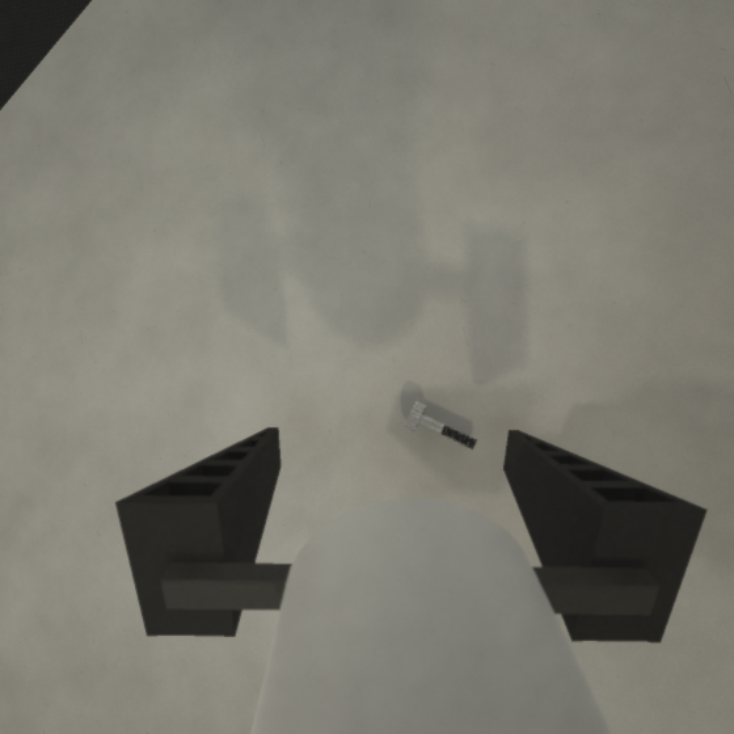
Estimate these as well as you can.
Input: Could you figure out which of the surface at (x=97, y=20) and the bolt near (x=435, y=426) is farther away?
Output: surface at (x=97, y=20)
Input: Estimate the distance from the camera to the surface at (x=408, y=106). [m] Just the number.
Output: 0.211
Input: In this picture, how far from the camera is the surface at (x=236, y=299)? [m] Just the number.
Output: 0.223
